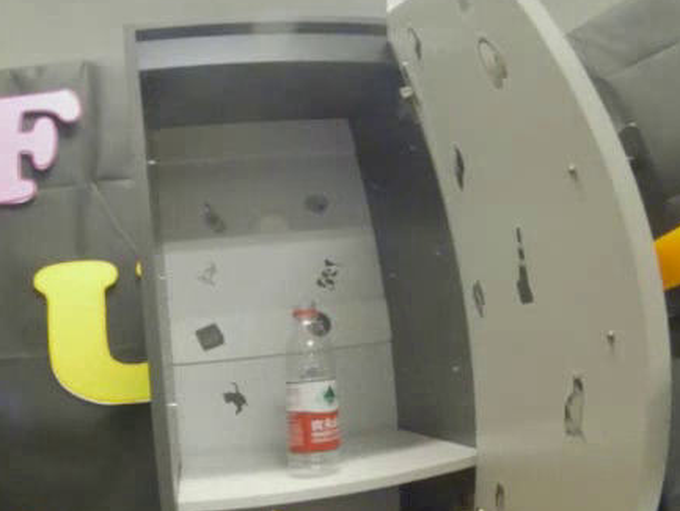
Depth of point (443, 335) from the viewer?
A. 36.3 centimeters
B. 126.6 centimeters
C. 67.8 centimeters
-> C. 67.8 centimeters
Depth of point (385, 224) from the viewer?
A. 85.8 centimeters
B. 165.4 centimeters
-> A. 85.8 centimeters
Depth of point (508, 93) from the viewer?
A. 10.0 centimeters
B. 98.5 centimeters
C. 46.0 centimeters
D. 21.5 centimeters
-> C. 46.0 centimeters
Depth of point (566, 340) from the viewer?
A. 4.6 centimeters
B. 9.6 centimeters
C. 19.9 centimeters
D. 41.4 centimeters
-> D. 41.4 centimeters
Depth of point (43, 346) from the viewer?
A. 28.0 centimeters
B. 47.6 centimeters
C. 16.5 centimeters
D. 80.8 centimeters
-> D. 80.8 centimeters
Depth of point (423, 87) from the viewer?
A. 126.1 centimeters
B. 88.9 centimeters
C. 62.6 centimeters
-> C. 62.6 centimeters
